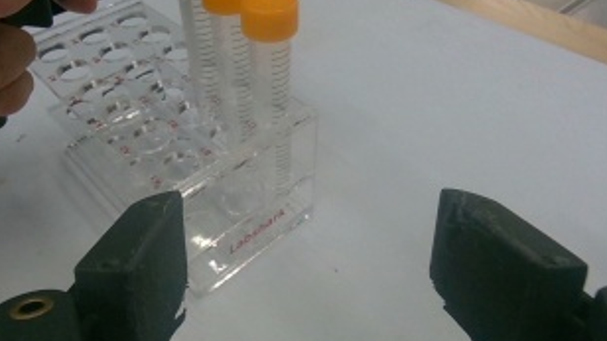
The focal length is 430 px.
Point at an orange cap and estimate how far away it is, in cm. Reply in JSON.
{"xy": [274, 28], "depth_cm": 15.0}
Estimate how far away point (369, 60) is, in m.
0.339
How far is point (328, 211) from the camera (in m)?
0.246
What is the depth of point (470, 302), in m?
0.088
